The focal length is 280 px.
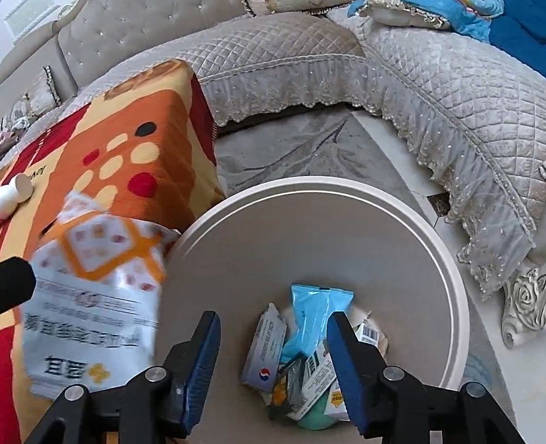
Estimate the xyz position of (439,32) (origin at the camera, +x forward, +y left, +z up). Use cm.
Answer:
(57.2, -46.6, 55.2)

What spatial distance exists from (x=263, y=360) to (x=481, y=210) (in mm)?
494

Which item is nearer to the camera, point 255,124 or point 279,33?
point 279,33

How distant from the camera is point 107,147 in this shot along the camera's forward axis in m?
0.29

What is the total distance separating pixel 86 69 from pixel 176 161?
163.8cm

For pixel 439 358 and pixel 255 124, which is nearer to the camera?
pixel 439 358

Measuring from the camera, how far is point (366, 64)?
0.89 m

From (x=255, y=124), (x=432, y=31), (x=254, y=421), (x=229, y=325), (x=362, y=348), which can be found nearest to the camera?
(x=362, y=348)

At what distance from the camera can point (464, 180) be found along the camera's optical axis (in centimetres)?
51.0

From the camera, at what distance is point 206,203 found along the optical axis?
0.34m

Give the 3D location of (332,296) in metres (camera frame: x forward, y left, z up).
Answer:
(0.382, -0.083, -0.103)

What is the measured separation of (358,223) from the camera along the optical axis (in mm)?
268

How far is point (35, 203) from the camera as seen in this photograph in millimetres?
272

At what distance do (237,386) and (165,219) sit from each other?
23.7 cm

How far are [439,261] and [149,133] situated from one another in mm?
300

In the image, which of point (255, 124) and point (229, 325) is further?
point (255, 124)

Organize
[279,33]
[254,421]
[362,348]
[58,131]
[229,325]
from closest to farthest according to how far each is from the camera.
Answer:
[362,348] < [254,421] < [229,325] < [58,131] < [279,33]

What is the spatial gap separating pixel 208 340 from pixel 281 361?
0.31 m

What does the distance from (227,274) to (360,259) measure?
15.1 cm

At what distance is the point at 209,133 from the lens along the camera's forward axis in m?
0.51

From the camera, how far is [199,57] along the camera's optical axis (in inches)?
34.79

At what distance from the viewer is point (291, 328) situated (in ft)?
1.33

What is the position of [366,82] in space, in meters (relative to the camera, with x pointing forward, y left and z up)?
(0.936, -0.345, 0.525)
